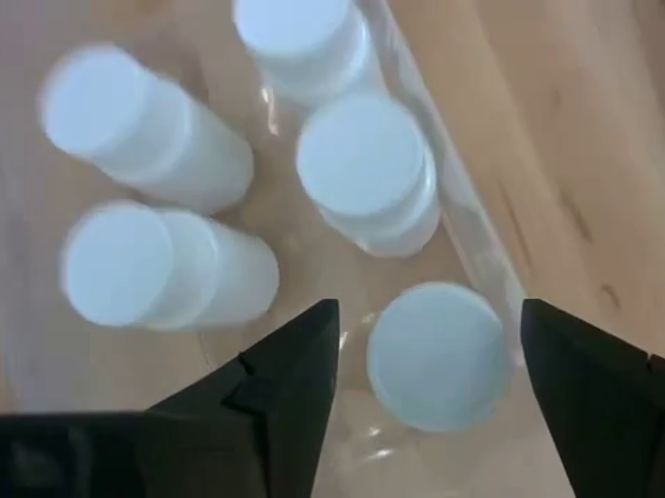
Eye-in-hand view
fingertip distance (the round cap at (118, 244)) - 0.096 m.
